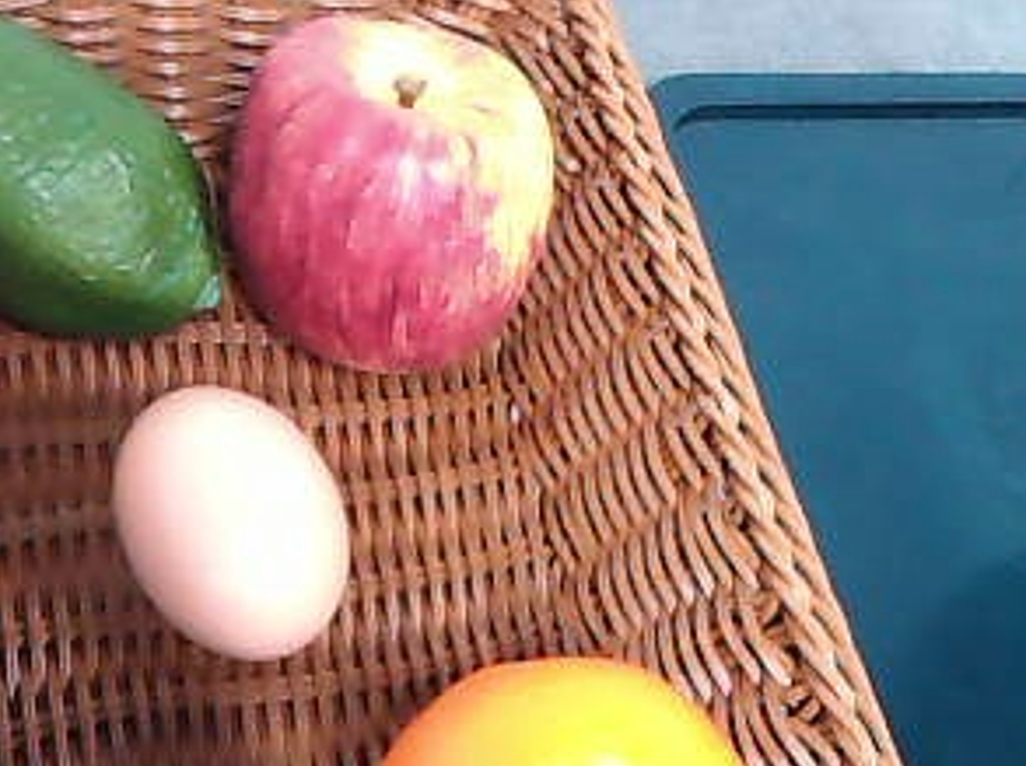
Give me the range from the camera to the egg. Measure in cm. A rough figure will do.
around 31 centimetres

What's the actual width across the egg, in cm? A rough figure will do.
around 4 centimetres

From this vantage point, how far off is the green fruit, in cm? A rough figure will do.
around 32 centimetres

